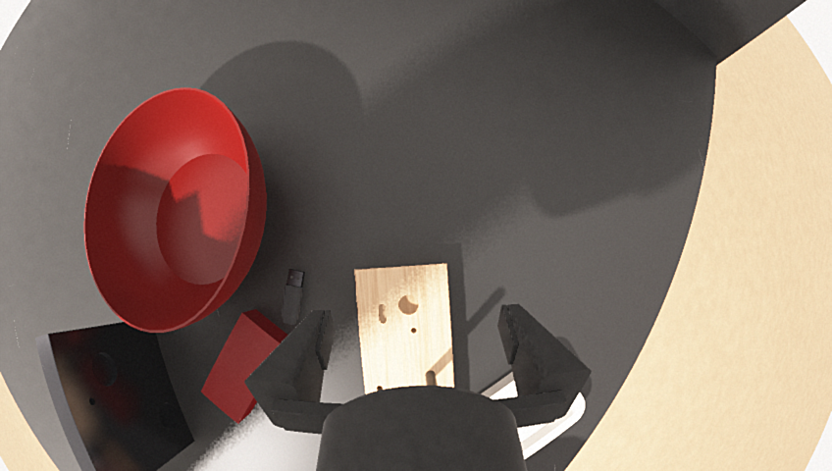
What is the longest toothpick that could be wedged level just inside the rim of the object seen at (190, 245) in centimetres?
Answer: 17.1
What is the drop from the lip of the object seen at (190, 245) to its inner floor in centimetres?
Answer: 6.9
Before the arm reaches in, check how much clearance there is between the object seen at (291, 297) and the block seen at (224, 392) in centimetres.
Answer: 0.9
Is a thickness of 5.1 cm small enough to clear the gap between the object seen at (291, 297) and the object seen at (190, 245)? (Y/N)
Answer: N
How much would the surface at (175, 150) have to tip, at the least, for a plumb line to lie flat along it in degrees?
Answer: 38
